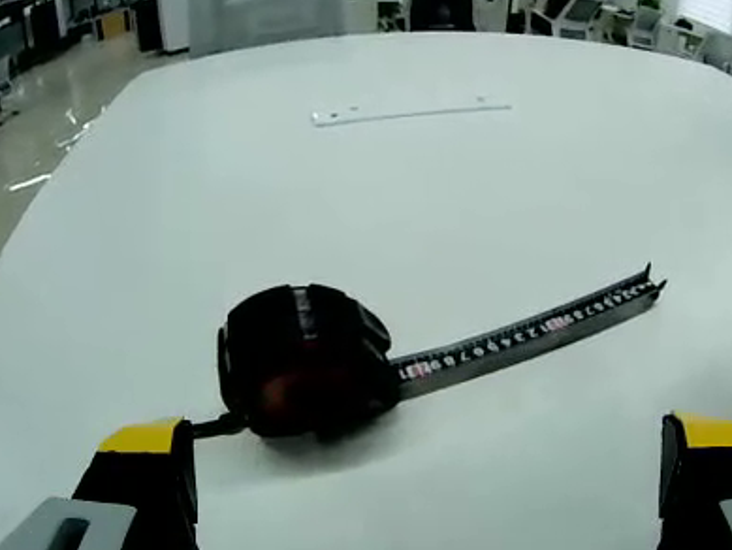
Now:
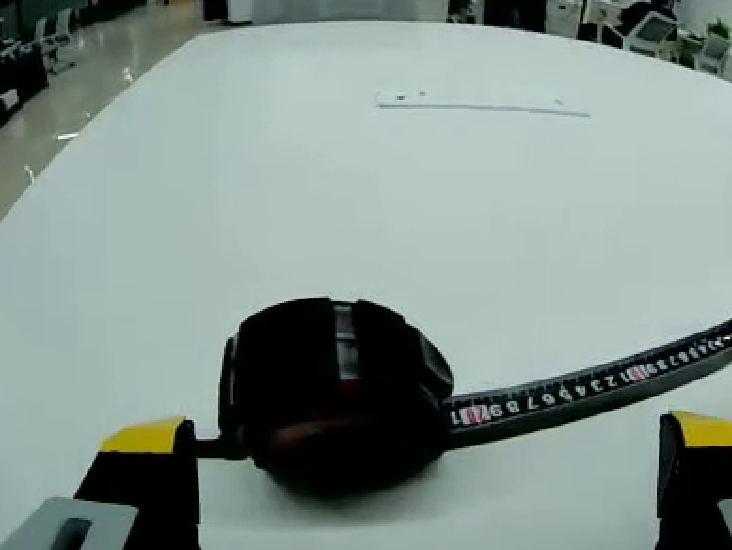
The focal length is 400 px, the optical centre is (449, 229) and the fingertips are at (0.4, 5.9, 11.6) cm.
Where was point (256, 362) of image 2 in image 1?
[242, 339]
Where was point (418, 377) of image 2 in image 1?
[361, 333]
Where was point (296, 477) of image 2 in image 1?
[280, 439]
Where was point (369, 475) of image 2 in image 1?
[337, 427]
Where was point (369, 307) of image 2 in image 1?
[319, 288]
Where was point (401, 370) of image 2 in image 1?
[349, 328]
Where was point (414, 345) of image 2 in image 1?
[354, 311]
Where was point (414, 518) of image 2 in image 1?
[378, 461]
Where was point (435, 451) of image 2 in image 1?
[389, 403]
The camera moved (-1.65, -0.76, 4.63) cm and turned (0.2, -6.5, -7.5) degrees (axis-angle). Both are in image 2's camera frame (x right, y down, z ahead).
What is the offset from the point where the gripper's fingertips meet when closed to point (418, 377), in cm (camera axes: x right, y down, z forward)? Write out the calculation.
Same point in image 1: (361, 333)
Lens distortion: small
With the camera's turn undone = (361, 333) rotated by (-0.2, 6.5, 7.5) degrees = (395, 323)
Shift in y = 323 - 377 = -54 px
Pixels from centre = 323 - 229 = 94 px
Depth = (focal length * move down - pixels from centre * move ahead) / shift = (400 * (-0.76) - 94 * 4.63) / (-54) = (-304 - 435.22) / (-54) = -739.22 / (-54) = 13.7 cm
Right of the camera ≈ -1.1 cm
Down from the camera ≈ 5.3 cm
Offset = (right, down, depth) - fingertips = (-1.1, 5.3, 13.7) - (0.4, 5.9, 11.6) = (-1.5, -0.6, 2.1) cm
If I closed now, would that point be between the fingertips? no
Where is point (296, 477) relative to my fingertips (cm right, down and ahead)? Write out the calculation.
Same point in image 1: (280, 439)
Lens distortion: too large to triangulate
Estimated depth ≈ 14.2 cm
Right of the camera ≈ -6.7 cm
Down from the camera ≈ 10.9 cm
Offset = (right, down, depth) - fingertips = (-6.7, 10.9, 14.2) - (0.4, 5.9, 11.6) = (-7.1, 5.0, 2.6) cm
If I closed now, would that point be between the fingertips? no
